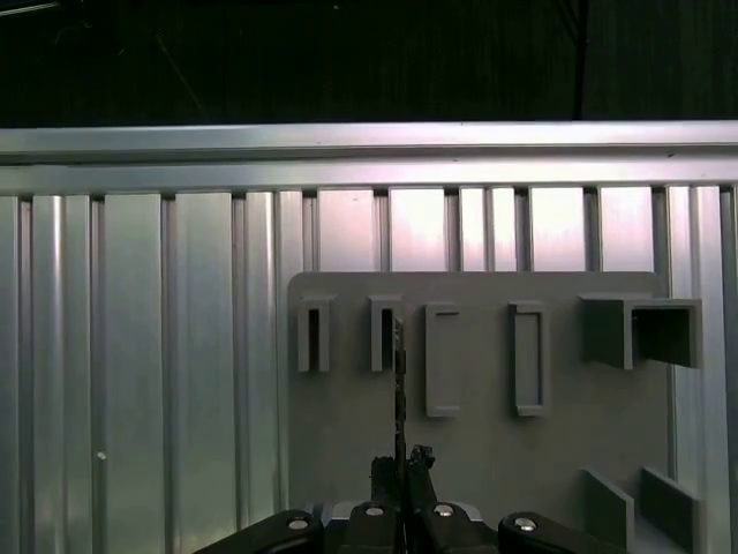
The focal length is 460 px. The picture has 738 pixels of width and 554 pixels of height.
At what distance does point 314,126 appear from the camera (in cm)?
24.8

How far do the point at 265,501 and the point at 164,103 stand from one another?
41.71 inches

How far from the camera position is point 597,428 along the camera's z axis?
248mm

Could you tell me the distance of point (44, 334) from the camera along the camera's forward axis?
247mm

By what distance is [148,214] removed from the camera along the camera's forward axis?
0.253 m

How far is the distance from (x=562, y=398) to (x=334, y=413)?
4.88 inches

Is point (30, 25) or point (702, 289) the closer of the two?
point (702, 289)

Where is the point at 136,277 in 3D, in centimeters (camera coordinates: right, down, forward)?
(-12.7, -0.3, 25.1)

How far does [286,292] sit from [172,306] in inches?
2.50

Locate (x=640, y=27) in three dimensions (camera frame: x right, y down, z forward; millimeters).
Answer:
(659, -617, 1089)

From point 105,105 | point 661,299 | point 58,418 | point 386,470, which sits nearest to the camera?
point 386,470

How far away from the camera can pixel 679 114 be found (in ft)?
3.547

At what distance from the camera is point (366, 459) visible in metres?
0.246

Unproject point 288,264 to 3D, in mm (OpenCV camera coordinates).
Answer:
(-43, -10, 253)

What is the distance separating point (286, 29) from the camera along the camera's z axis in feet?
3.507

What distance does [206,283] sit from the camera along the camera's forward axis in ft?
0.826

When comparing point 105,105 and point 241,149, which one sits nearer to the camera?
point 241,149

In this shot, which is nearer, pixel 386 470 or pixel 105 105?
pixel 386 470

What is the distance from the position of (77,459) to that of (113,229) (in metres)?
0.128

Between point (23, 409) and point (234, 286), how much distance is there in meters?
0.133

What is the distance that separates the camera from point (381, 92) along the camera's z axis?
41.94 inches

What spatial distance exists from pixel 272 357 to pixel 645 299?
189mm

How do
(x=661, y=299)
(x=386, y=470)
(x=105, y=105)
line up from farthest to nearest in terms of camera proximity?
(x=105, y=105), (x=661, y=299), (x=386, y=470)
